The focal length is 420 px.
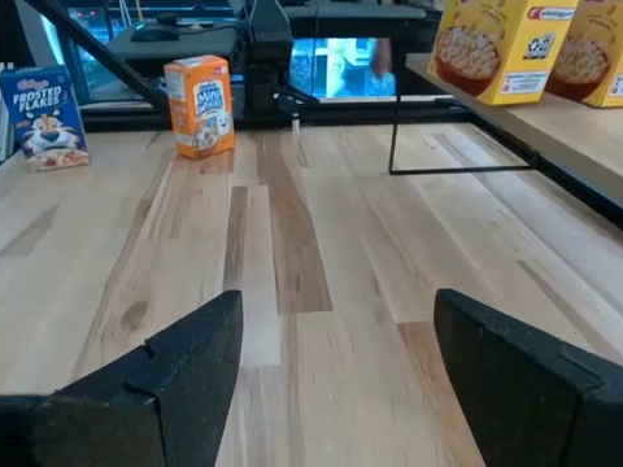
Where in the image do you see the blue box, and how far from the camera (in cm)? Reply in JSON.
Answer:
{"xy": [44, 117], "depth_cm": 51.6}

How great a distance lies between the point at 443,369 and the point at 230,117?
45.8 cm

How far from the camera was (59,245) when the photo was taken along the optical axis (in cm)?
39.9

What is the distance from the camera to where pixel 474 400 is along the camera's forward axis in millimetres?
87

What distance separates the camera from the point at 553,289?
358 mm

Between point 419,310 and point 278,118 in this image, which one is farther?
point 278,118

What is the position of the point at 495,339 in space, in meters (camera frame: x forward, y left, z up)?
(0.078, -0.034, -0.020)

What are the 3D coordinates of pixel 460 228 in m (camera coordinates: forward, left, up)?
(0.440, -0.154, 0.005)

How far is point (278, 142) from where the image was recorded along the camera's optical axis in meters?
0.652

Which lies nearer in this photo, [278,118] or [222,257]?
[222,257]

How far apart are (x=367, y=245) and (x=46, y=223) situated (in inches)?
13.18

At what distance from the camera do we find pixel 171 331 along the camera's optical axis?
0.080 meters

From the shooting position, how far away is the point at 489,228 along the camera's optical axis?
44.1cm

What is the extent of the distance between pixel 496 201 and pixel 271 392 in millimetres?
359

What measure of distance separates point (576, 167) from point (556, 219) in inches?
10.61

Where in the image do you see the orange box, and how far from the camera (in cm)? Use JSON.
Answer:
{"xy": [199, 105], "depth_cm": 55.3}

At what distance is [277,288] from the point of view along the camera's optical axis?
0.352 m

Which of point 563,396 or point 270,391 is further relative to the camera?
point 270,391

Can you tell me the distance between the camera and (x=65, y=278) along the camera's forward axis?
0.357m
